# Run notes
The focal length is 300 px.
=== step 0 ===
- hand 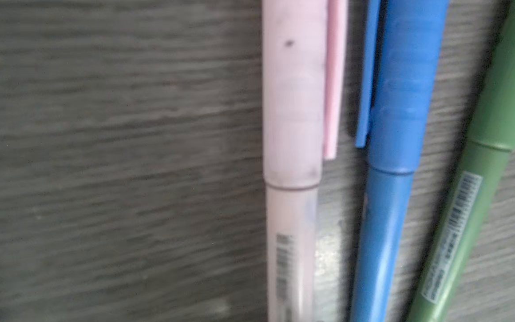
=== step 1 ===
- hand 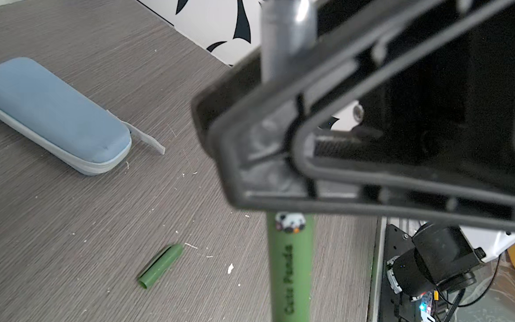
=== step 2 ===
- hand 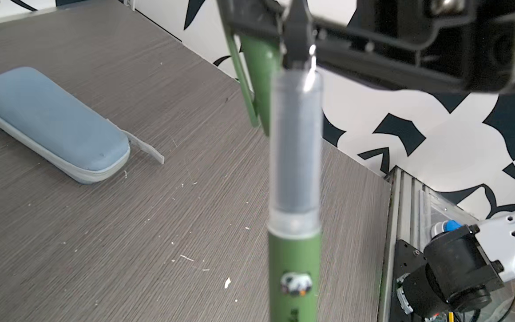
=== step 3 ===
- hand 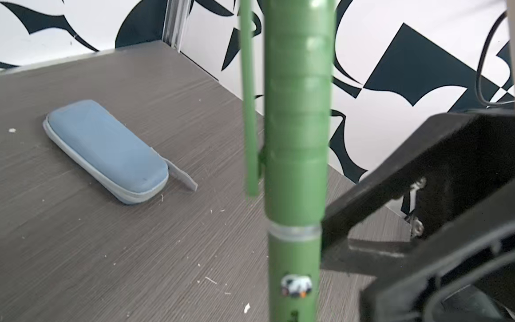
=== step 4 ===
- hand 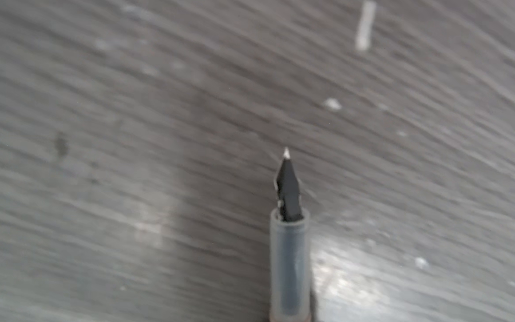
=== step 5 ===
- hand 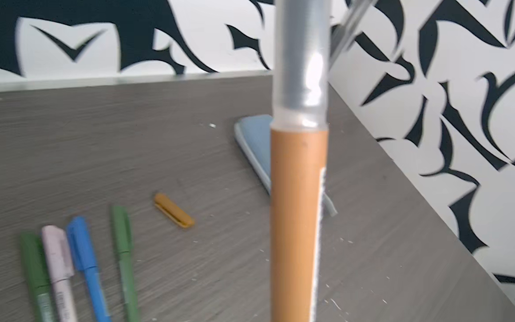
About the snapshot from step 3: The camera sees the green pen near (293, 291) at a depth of 6.0 cm.
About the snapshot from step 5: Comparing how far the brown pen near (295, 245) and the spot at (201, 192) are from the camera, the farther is the spot at (201, 192).
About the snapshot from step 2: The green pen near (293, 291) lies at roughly 5.7 cm from the camera.
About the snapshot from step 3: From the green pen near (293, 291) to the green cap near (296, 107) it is 3.5 cm.
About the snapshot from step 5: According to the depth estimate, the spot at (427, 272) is 50.6 cm from the camera.
